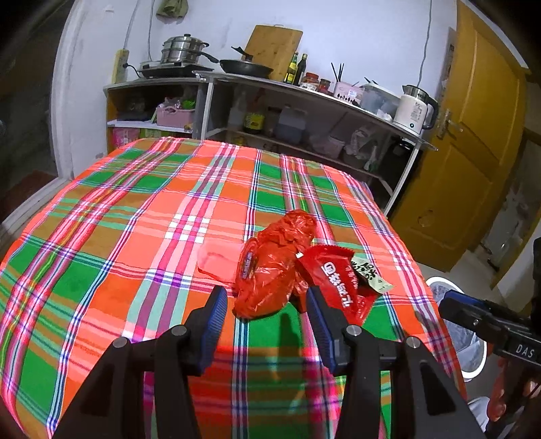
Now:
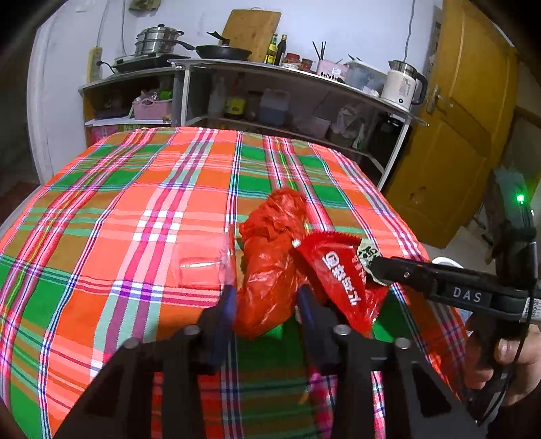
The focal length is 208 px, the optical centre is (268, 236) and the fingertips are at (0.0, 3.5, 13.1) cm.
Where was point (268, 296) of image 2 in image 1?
[268, 286]
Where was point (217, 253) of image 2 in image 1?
[237, 254]
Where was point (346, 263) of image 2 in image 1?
[341, 272]
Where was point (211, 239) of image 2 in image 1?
[233, 243]
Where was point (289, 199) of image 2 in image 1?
[302, 219]
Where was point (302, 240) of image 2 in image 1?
[305, 251]
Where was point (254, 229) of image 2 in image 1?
[268, 236]
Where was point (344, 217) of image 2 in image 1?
[346, 234]
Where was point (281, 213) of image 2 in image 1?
[293, 228]
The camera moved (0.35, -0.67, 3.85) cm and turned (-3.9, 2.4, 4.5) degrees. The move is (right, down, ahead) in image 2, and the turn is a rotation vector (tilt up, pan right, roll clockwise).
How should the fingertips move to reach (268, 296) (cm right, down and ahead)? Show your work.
In image 1: (268, 286)
Lens distortion: small
Corrected for the turn = (268, 286) rotated by (3.9, -2.4, -4.5) degrees = (263, 271)
Parallax in y = 271 - 296 = -25 px
Pixels from centre = 271 - 236 = 35 px
Depth = (focal length × move down - pixels from centre × move ahead) / parallax = (208 × (-0.67) - 35 × 3.85) / (-25) = (-139.36 - 134.75) / (-25) = -274.11 / (-25) = 11.0 cm
Right of the camera = (x - centre x) × depth / focal length = (268 - 268) × 11.0 / 208 = 0.0 cm
Down from the camera = (y - centre y) × depth / focal length = (296 - 236) × 11.0 / 208 = 3.2 cm
From the fingertips = (right, down, depth) - fingertips = (0.0, 3.2, 11.0) - (0.0, 3.5, 13.1) = (0.0, -0.3, -2.1) cm
Is that point where the fingertips would close? yes
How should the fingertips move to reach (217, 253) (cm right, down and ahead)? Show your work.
In image 1: (237, 254)
Lens distortion: too large to triangulate
Estimated depth ≈ 16.7 cm
Right of the camera = (x - centre x) × depth / focal length = (217 - 268) × 16.7 / 208 = -4.1 cm
Down from the camera = (y - centre y) × depth / focal length = (253 - 236) × 16.7 / 208 = 1.4 cm
From the fingertips = (right, down, depth) - fingertips = (-4.1, 1.4, 16.7) - (0.0, 3.5, 13.1) = (-4.1, -2.1, 3.6) cm
Is that point where the fingertips would close? no
